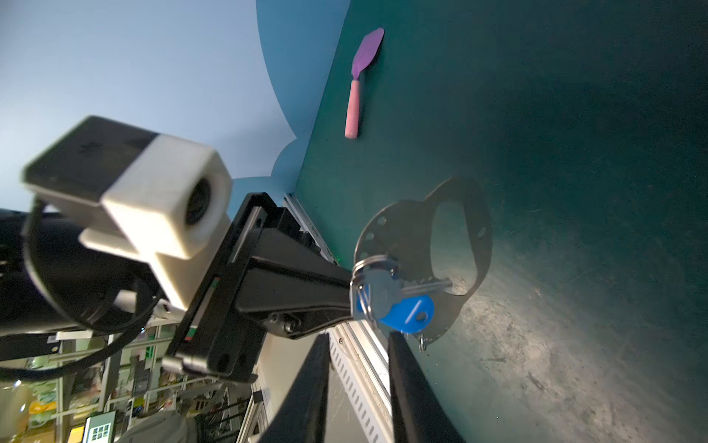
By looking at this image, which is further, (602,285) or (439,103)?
(439,103)

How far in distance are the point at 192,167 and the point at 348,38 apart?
1.979ft

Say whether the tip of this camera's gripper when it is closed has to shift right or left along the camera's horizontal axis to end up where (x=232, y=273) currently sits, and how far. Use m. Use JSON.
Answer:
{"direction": "left", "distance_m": 0.063}

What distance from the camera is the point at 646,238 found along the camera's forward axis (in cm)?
18.7

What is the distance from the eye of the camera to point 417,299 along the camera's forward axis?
121 mm

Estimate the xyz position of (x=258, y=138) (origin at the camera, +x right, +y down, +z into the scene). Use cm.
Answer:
(-26.1, -15.9, 66.0)

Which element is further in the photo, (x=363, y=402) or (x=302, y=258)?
(x=363, y=402)

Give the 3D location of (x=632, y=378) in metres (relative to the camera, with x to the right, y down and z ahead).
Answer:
(0.205, 0.124, 0.185)

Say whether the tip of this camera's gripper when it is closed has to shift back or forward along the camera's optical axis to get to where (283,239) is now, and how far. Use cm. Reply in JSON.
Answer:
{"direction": "forward", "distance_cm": 4.7}

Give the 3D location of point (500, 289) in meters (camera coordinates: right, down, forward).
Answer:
(0.152, 0.087, 0.262)

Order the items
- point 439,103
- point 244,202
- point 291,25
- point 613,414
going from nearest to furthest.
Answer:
point 244,202 < point 613,414 < point 439,103 < point 291,25

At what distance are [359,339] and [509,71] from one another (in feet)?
1.383

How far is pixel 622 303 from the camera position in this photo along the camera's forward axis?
19.3 centimetres

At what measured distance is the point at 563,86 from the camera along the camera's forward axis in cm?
23.9

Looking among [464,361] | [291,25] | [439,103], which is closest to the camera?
[464,361]

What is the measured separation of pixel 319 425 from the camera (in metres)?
0.077

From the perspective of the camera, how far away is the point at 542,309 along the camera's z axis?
9.12 inches

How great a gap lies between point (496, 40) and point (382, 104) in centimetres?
19.6

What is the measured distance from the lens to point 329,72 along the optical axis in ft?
2.085

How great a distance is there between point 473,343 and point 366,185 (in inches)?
10.99

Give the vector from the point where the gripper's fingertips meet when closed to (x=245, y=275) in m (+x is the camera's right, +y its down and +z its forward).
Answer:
(-0.056, -0.015, 0.034)

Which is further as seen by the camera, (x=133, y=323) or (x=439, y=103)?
(x=439, y=103)

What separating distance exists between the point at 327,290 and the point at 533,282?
0.717ft

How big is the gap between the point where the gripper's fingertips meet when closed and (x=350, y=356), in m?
0.396

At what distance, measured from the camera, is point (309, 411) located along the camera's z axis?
61 millimetres

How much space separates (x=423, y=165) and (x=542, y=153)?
0.144m

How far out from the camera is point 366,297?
11.2 centimetres
